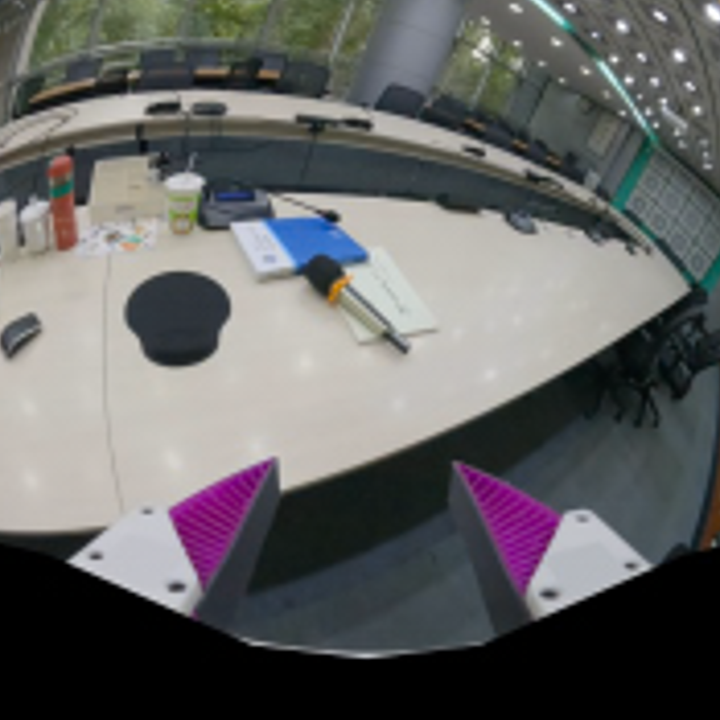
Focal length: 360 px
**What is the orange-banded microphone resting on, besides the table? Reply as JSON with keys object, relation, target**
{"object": "microphone", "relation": "on", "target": "pale paper"}

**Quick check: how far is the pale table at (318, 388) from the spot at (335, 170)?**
91.2 in

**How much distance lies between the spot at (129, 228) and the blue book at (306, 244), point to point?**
18.0 in

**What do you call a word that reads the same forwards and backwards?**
A palindrome

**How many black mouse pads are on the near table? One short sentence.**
There is one black mouse pad on the near table.

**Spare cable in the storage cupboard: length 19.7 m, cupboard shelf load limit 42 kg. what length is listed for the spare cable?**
19.7 m

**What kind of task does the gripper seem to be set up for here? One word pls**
Tabletop

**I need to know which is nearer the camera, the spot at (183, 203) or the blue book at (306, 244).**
The spot at (183, 203)

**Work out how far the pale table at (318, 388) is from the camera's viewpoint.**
23.7 in

